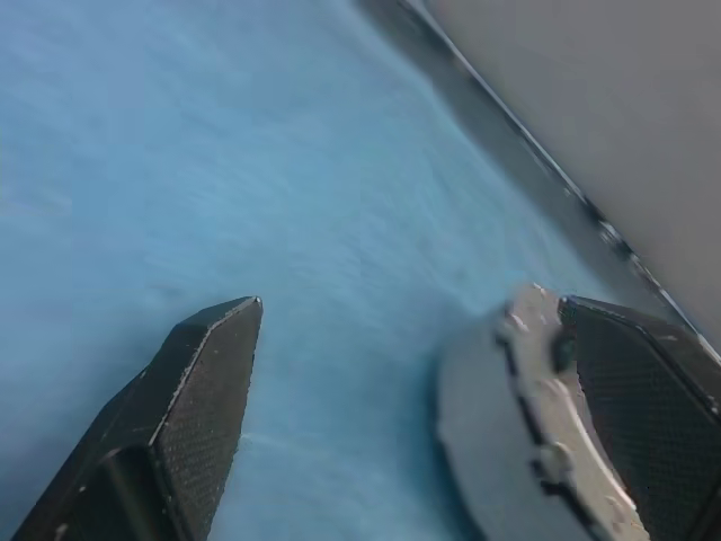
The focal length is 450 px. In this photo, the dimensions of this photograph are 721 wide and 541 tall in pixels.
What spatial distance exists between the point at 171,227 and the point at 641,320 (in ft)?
0.390

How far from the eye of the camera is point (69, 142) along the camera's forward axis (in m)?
0.121

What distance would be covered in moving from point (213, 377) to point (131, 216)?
6.7 cm

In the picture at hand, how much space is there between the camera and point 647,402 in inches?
2.78

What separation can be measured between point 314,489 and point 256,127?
0.146 m

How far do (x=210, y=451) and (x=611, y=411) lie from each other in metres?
0.073

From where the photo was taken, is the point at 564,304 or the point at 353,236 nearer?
the point at 564,304

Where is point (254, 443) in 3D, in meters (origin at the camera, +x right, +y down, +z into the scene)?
(-0.026, 0.041, 0.106)

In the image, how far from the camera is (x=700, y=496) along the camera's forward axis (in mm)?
60

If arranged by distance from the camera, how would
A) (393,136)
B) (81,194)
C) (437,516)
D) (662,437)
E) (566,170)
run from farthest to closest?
(566,170) → (393,136) → (437,516) → (81,194) → (662,437)

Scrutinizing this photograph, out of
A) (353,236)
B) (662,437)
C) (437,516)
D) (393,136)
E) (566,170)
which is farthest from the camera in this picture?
(566,170)

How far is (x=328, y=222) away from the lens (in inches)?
7.24

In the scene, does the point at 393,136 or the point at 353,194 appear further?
the point at 393,136

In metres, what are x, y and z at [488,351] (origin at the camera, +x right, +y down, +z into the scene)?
(0.037, 0.022, 0.130)

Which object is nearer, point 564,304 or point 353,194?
point 564,304

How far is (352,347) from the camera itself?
5.89 inches

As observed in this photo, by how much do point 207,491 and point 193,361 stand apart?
0.074 ft

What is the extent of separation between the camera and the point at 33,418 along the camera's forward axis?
79mm

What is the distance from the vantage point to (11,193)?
0.336ft

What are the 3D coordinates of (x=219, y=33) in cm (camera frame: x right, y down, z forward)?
(-7.2, -12.2, 21.7)

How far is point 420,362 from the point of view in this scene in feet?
0.565

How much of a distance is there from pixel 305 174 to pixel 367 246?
42mm

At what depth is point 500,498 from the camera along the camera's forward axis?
0.121 meters
